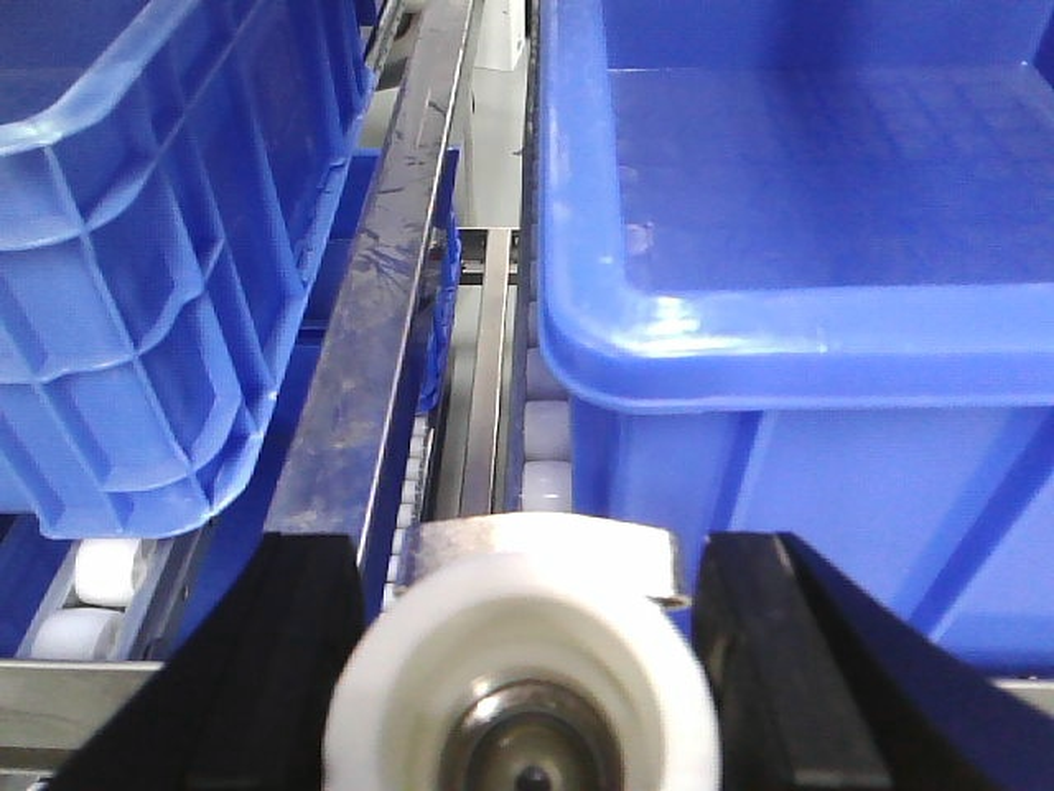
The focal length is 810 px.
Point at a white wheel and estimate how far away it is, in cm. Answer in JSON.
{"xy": [111, 571], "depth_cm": 32.9}
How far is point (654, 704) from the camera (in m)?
0.086
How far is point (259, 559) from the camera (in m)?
0.101
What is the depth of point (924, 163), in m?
0.478
